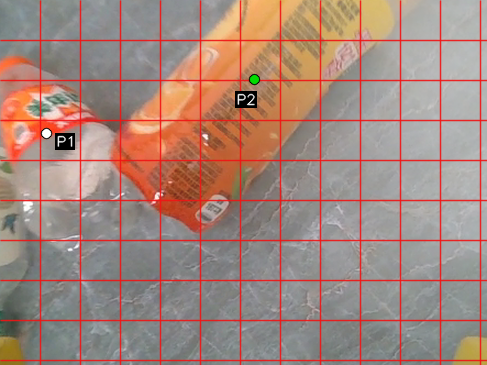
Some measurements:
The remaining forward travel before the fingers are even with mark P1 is 14.3 centimetres.
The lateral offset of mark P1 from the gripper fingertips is 9.8 centimetres to the left.
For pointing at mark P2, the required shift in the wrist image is up.
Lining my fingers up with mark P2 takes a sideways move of 0.7 centimetres to the right.
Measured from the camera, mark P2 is 16.7 centimetres away.
